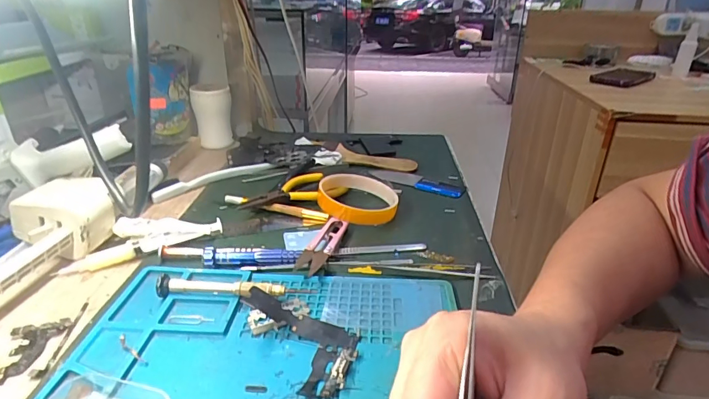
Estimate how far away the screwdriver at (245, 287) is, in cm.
32.1
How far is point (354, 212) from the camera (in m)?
0.440
